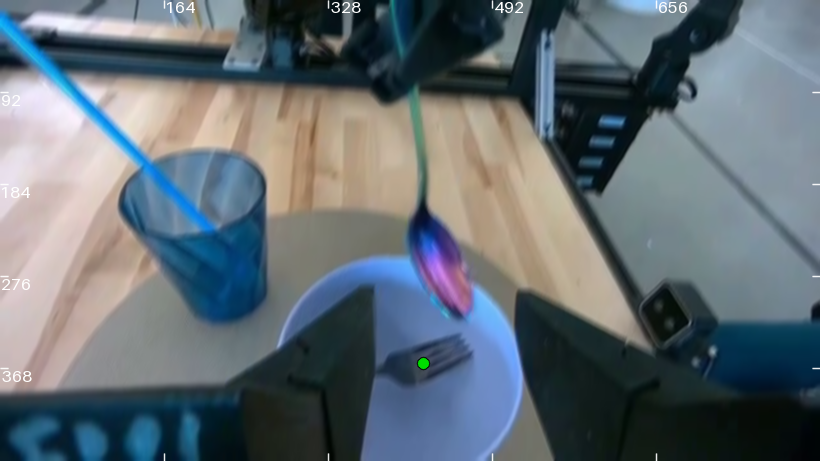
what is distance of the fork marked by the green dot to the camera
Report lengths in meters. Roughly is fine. About 0.29 m.
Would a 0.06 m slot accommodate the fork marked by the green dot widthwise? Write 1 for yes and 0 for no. 1
